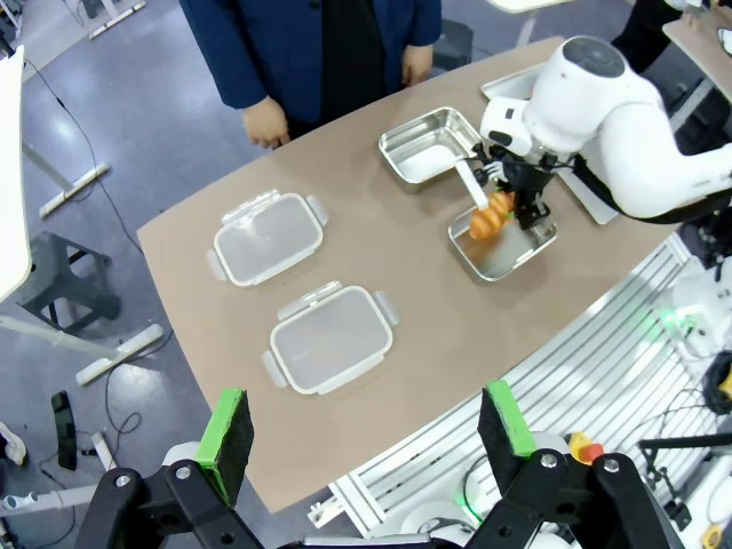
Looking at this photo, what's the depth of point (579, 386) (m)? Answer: About 0.786 metres.
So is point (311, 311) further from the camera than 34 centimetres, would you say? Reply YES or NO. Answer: YES.
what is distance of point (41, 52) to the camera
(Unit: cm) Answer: About 222.4 centimetres.
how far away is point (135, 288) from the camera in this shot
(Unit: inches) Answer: About 64.2 inches.
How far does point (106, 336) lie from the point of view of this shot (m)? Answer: About 1.566 metres.
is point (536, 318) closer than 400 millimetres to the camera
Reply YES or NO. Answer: NO.
